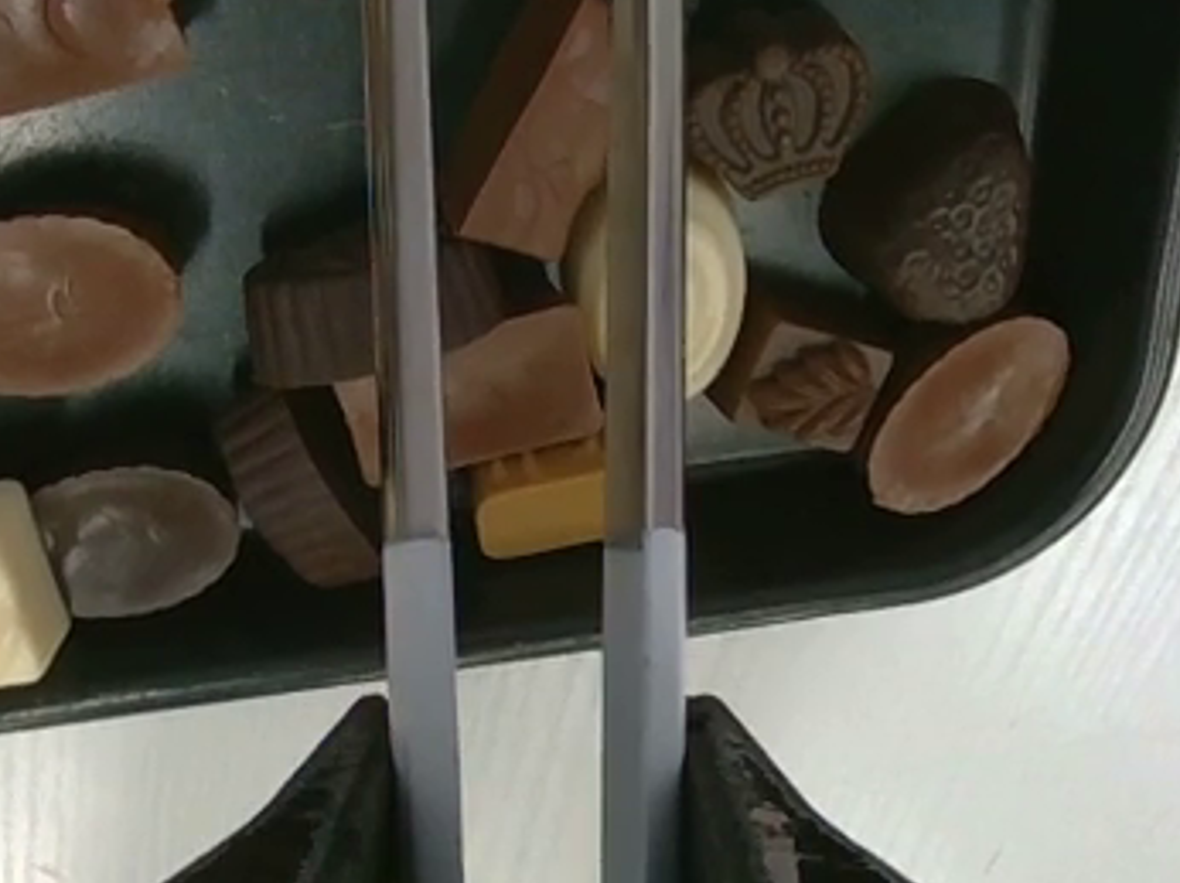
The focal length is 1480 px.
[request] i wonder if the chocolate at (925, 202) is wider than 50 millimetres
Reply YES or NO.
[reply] NO
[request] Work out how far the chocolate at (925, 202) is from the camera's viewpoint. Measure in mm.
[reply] It's roughly 207 millimetres from the lens.
